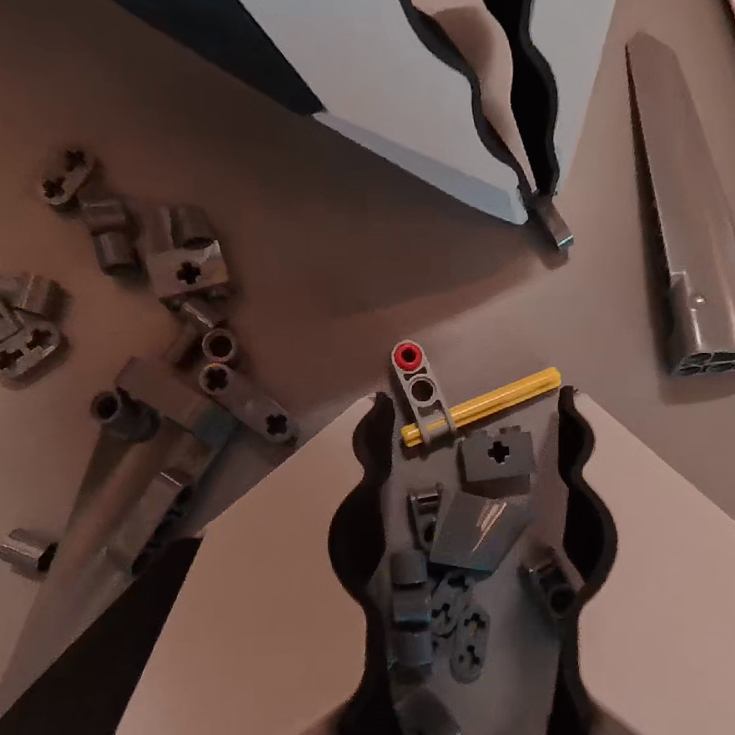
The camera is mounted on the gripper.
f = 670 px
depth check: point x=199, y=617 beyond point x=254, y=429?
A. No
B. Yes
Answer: A
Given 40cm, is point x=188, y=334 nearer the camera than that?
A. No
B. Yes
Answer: B
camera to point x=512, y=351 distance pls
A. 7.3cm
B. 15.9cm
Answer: B
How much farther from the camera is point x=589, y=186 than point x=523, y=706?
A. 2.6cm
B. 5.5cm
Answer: A
